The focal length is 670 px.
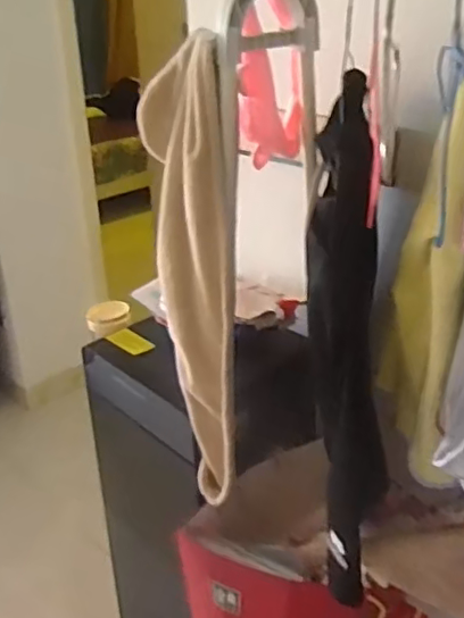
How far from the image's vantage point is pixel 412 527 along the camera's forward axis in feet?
2.897

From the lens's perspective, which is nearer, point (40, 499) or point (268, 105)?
point (268, 105)

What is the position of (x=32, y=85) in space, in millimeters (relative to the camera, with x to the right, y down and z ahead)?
(-616, -690, 1973)

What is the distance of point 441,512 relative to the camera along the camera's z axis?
0.883m

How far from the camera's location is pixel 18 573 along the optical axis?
76.58 inches

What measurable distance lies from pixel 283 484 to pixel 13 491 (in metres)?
1.034

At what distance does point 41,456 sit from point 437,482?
5.092ft

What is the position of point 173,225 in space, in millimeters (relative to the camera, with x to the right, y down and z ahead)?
(-77, -110, 852)

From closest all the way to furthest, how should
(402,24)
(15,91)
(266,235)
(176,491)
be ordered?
(402,24), (266,235), (176,491), (15,91)

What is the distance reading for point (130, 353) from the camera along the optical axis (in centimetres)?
112.5

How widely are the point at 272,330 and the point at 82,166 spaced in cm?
130.8

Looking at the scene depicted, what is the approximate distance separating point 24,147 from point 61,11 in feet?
1.393

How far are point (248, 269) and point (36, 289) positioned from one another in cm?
118.0

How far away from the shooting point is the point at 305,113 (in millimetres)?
884

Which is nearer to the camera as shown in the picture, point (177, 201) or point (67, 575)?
point (177, 201)

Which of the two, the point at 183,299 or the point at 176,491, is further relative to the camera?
the point at 176,491

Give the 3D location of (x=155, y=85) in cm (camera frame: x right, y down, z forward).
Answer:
(-9.8, -28.5, 82.2)

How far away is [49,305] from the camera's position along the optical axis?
2122mm

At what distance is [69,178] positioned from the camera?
2108 millimetres

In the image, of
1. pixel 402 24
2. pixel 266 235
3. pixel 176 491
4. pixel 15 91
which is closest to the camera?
pixel 402 24

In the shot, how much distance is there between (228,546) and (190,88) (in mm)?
604

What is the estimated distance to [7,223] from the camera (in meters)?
2.055

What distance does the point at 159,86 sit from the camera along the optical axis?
0.820 metres
